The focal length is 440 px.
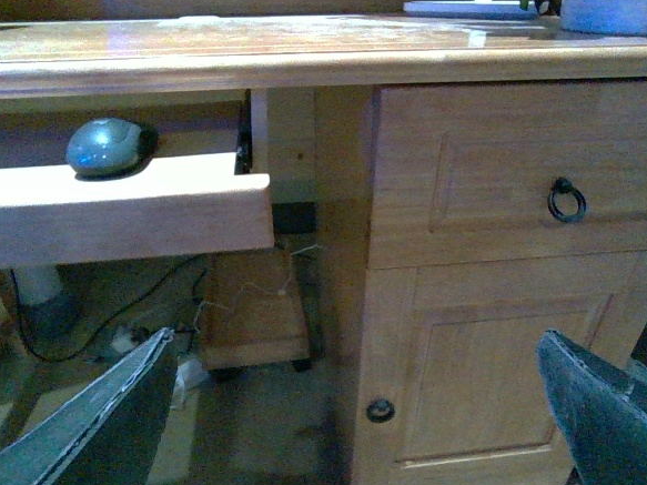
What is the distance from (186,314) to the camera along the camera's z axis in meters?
1.275

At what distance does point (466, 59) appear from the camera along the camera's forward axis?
1.228 feet

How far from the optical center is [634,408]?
0.074m

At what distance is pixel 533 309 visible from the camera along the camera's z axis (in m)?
0.558

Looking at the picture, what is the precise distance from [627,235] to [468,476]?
1.518ft

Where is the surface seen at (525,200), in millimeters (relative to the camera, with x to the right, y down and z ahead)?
(212, -44, 465)

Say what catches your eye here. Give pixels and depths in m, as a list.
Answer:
- knob (381, 410): 0.622 m

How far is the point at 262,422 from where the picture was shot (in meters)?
0.953

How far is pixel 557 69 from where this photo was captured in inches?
15.29

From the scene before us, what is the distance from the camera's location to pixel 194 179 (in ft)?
1.043

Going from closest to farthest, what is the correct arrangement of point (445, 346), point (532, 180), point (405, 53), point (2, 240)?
point (2, 240)
point (405, 53)
point (532, 180)
point (445, 346)

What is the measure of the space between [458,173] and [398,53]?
0.440 feet

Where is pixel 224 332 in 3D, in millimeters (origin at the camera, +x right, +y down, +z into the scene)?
(-234, 213, 1042)

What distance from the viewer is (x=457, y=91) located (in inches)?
15.57

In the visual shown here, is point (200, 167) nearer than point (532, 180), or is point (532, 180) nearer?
point (200, 167)

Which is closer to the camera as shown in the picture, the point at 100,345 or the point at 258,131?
the point at 258,131

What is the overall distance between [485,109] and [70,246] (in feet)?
1.182

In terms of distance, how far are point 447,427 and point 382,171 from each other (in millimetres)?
439
